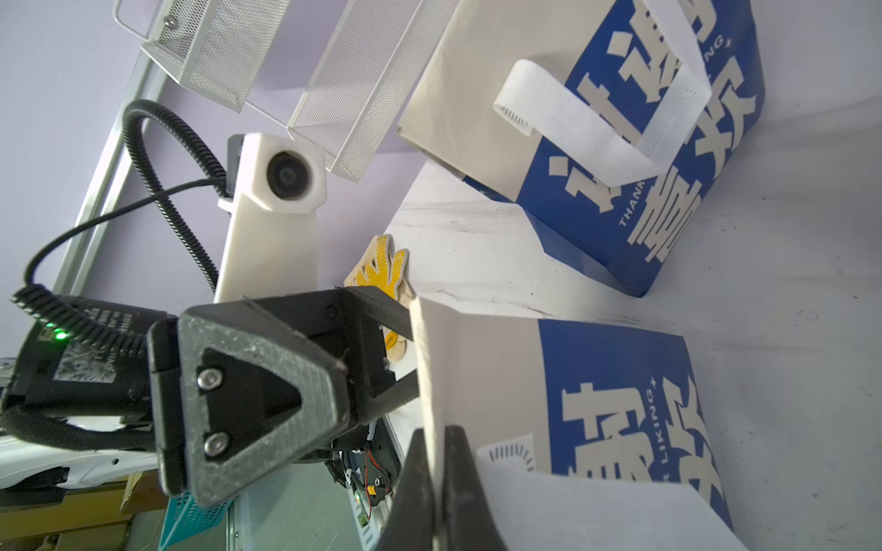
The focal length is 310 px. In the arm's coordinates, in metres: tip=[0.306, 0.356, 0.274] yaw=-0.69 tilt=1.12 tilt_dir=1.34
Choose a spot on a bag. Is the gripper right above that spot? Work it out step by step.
Bag: pixel (611, 175)
Where the gripper would land: (470, 445)
Gap right in the image: about 0.053 m
Gap up in the image: about 0.146 m
Image right, in the arm's axes = (cos(yaw), sin(yaw)) = (cos(-0.69), sin(-0.69)) = (0.771, -0.637)
Image up, in the arm's axes = (-sin(yaw), cos(yaw)) = (0.637, 0.771)
Move = gap right * image right + gap up * image up = 0.053 * (0.771, -0.637) + 0.146 * (0.637, 0.771) = (0.134, 0.079) m
New position = tip + move = (0.306, 0.356) + (0.134, 0.079) = (0.440, 0.435) m
Length of the move = sqrt(0.134^2 + 0.079^2) = 0.156 m
Lined up (within 0.02 m)? 0.156 >= 0.02, so no
